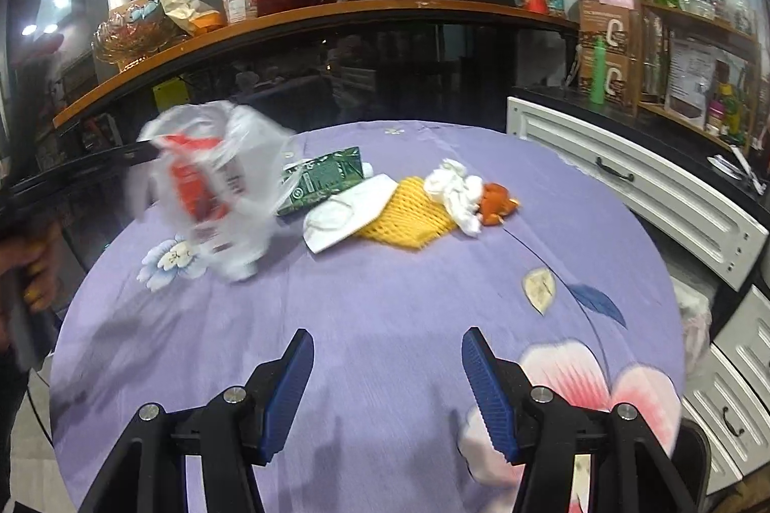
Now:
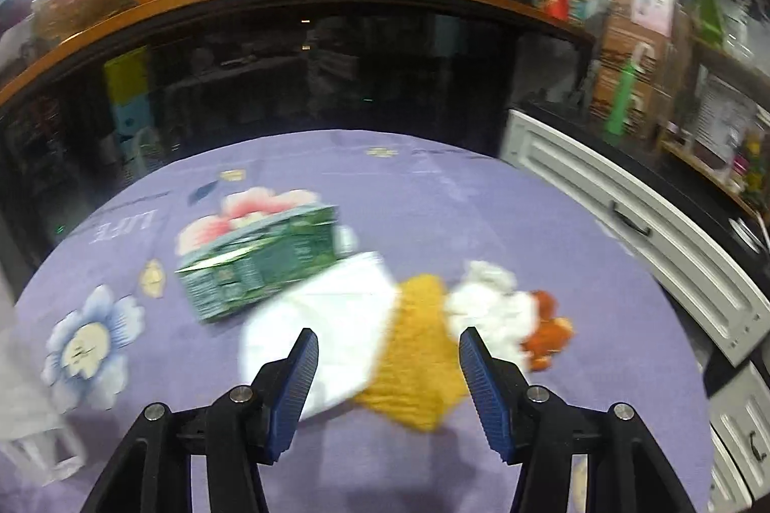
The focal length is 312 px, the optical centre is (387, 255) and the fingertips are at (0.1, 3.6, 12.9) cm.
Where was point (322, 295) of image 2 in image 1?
[353, 193]
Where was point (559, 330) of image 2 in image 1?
[504, 198]
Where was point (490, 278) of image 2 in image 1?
[451, 166]
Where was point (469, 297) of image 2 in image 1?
[436, 177]
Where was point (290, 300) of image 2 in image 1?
[333, 199]
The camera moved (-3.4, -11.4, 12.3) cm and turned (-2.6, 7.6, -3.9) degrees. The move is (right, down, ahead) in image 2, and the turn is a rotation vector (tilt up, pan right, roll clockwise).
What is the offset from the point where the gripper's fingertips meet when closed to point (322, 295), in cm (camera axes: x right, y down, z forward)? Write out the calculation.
Match in image 1: (353, 193)
Lens distortion: small
Corrected for the turn = (353, 193) rotated by (2.6, -7.6, 3.9) degrees = (315, 173)
Parallax in y = 173 − 295 = -122 px
Pixels from centre = 173 − 255 = -82 px
Depth = (focal length × move down − pixels from centre × move ahead) / parallax = (312 × (-11.4) − (-82) × 12.3) / (-122) = (-3556.8 − (-1008.6)) / (-122) = -2548.2 / (-122) = 20.9 cm
Right of the camera = (x − centre x) × depth / focal length = (322 − 387) × 20.9 / 312 = -4.4 cm
Down from the camera = (y − centre y) × depth / focal length = (295 − 255) × 20.9 / 312 = 2.7 cm
Offset = (right, down, depth) − fingertips = (-4.4, 2.7, 20.9) − (0.1, 3.6, 12.9) = (-4.5, -0.9, 8.0) cm
Would the fingertips close on that exact spot? no
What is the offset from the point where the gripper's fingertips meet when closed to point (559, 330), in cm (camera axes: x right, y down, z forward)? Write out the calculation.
Match in image 1: (504, 198)
Lens distortion: too large to triangulate
Depth by eye ≈ 18.4 cm
Right of the camera ≈ 11.7 cm
Down from the camera ≈ 5.1 cm
Offset = (right, down, depth) − fingertips = (11.7, 5.1, 18.4) − (0.1, 3.6, 12.9) = (11.6, 1.5, 5.5) cm
Would the fingertips close on that exact spot? no
